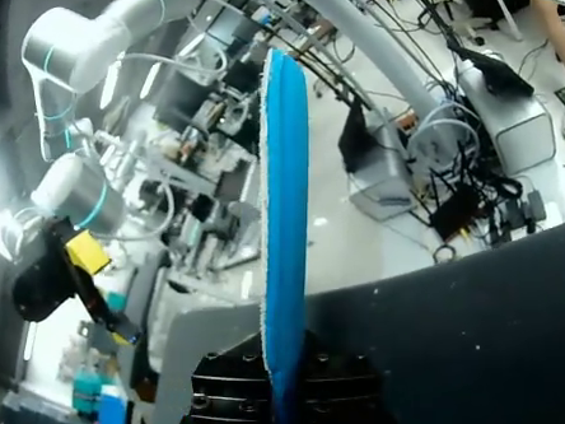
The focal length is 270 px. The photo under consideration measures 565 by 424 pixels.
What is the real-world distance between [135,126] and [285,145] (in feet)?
19.86

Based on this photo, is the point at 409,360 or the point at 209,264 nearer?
the point at 409,360

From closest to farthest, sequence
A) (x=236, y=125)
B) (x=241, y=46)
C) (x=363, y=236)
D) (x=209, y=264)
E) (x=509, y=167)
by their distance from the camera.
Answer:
(x=509, y=167) < (x=363, y=236) < (x=236, y=125) < (x=209, y=264) < (x=241, y=46)

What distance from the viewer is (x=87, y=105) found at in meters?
3.74

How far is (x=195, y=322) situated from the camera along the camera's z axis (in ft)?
1.59

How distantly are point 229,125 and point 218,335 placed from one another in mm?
1952

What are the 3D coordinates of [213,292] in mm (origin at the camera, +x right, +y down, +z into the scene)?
(-373, 425, 1364)

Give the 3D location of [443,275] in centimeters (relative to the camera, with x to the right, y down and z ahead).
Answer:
(11.7, 4.4, 16.7)

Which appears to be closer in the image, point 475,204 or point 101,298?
point 101,298

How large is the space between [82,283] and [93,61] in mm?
353

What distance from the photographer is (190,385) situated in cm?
38.6

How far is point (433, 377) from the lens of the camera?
13.3cm

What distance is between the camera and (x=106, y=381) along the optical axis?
1331 mm

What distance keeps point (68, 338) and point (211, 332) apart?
4804mm

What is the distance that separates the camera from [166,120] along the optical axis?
6.870 ft

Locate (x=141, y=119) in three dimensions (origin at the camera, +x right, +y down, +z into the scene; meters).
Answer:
(-2.984, -2.044, 4.963)

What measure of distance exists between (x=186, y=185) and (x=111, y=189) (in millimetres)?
1760

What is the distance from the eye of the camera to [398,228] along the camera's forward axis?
1003 millimetres

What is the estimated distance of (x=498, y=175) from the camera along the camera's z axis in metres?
0.69

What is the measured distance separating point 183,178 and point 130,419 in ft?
5.73

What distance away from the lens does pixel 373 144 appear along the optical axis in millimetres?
973

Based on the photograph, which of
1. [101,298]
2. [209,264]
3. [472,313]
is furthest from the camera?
[209,264]

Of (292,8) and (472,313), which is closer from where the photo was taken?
(472,313)
